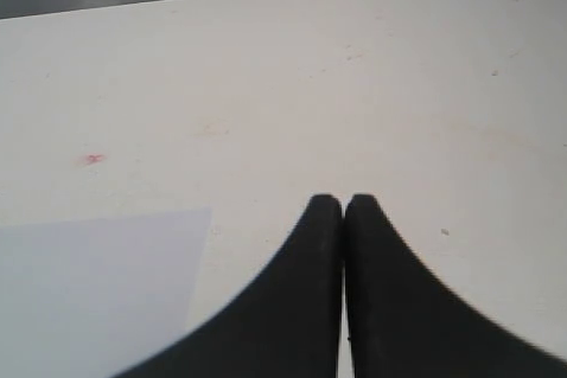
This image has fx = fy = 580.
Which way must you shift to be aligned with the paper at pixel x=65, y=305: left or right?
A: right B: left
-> B: left
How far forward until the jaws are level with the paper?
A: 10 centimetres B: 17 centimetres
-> B: 17 centimetres
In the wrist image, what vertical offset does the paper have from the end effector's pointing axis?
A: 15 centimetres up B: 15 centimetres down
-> B: 15 centimetres down
